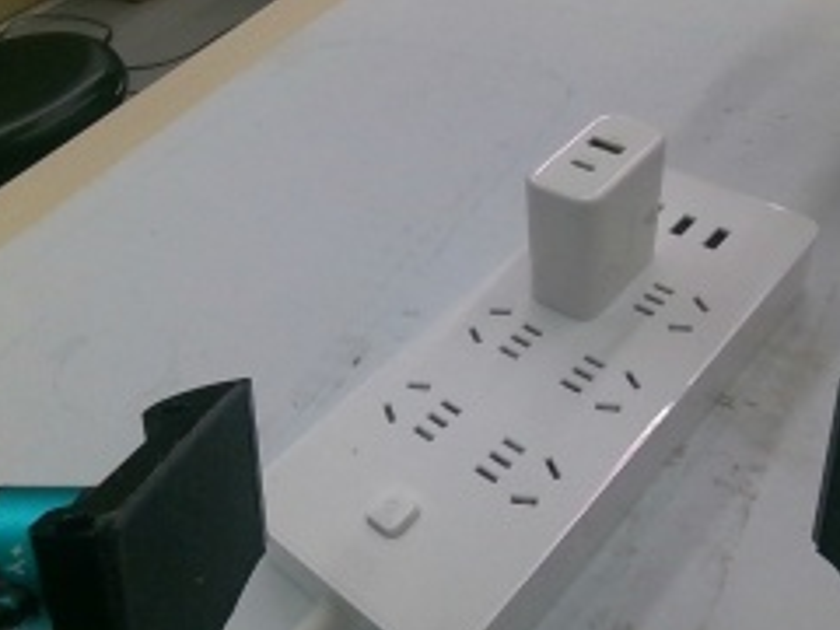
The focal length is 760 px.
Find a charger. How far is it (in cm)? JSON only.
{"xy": [593, 215], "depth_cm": 22.9}
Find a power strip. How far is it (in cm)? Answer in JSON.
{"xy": [554, 446], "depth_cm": 22.7}
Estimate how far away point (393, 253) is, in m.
0.34
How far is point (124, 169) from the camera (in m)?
0.41
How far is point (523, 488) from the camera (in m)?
0.22
